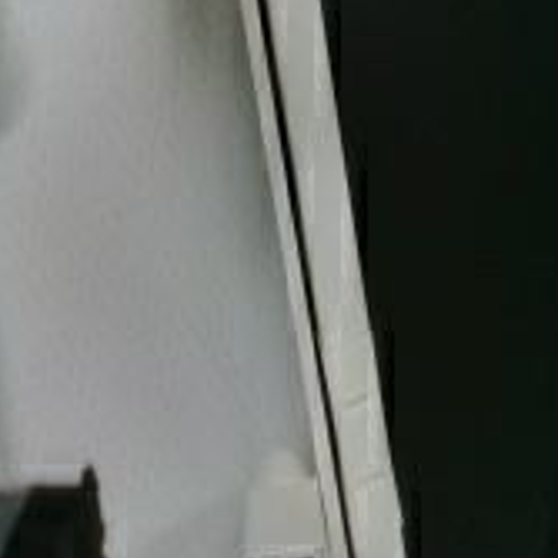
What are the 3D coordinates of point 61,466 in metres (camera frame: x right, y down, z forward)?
(-0.100, 0.049, 0.249)

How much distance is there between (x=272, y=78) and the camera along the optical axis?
219mm

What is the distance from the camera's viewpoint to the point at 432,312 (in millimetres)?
250

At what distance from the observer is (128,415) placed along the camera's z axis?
24.9cm

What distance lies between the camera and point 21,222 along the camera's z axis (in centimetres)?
24.2

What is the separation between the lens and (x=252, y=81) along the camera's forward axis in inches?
9.38

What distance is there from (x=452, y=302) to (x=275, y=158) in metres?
0.096

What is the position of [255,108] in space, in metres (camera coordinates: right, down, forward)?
(-0.011, -0.044, 0.239)

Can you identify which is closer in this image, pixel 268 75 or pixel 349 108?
pixel 268 75

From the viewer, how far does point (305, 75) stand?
21.6 cm

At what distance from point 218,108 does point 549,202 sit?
157 millimetres

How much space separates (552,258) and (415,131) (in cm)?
7.5

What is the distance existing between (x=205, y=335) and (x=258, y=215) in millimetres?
40

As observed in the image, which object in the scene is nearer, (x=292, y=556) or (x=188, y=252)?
(x=292, y=556)

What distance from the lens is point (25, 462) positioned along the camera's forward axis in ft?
0.818

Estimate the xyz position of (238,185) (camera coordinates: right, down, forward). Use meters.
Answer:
(-0.018, -0.024, 0.242)

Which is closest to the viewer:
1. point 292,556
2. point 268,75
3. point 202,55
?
point 292,556

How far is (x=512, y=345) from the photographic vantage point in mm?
252

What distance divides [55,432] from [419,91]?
0.624 feet

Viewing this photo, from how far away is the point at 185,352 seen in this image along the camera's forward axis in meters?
0.247

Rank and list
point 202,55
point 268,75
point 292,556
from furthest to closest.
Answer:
1. point 202,55
2. point 268,75
3. point 292,556

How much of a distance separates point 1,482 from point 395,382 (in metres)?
0.184
